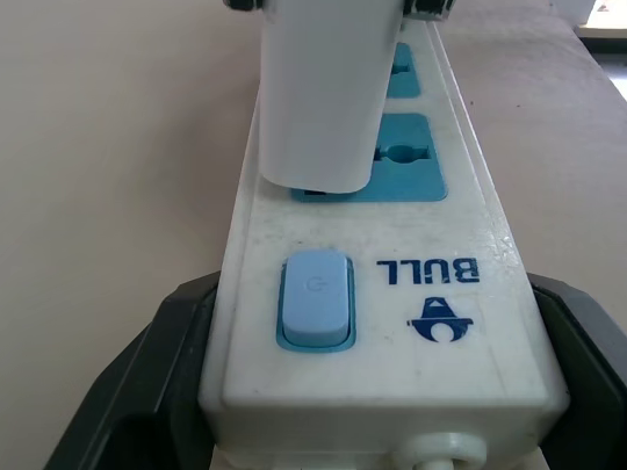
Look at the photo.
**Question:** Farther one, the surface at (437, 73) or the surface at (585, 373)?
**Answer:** the surface at (437, 73)

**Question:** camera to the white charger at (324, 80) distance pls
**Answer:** ~8.1 cm

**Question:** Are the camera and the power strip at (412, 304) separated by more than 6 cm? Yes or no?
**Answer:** yes

